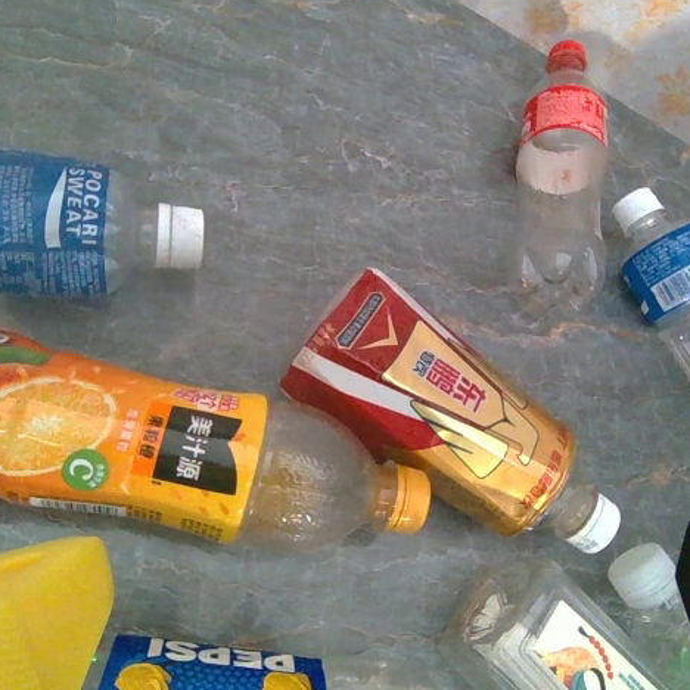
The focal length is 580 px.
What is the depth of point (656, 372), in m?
0.41
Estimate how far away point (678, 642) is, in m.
0.33
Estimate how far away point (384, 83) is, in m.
0.43
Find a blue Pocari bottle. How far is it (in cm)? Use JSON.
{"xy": [678, 273], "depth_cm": 38.0}
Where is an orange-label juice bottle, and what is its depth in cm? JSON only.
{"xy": [27, 423], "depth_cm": 20.2}
